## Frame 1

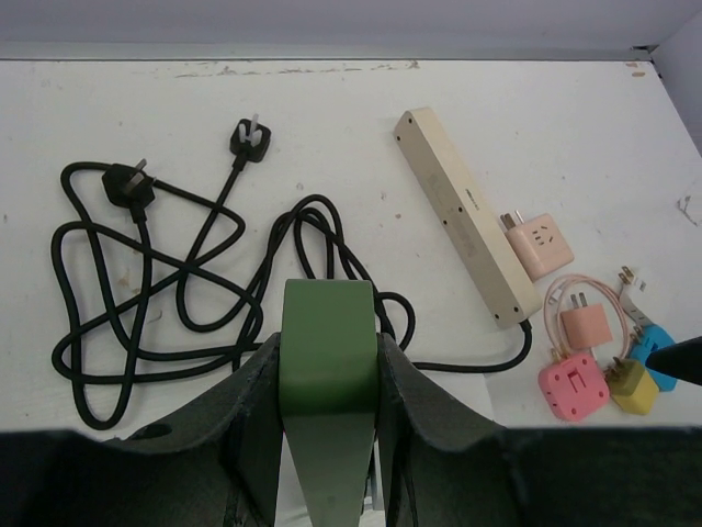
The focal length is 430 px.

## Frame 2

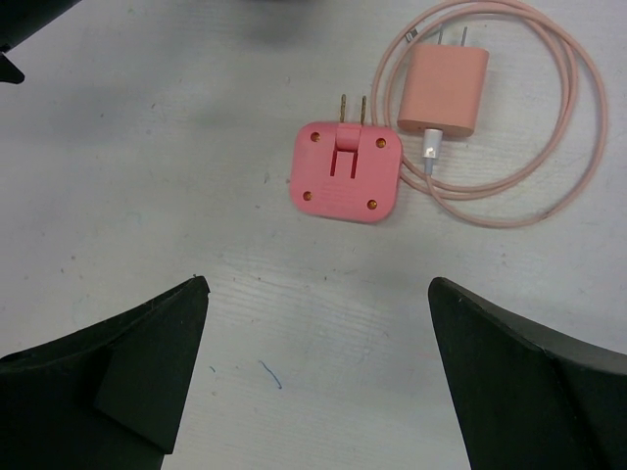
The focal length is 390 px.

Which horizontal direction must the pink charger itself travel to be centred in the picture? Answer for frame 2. left
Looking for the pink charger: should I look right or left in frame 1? right
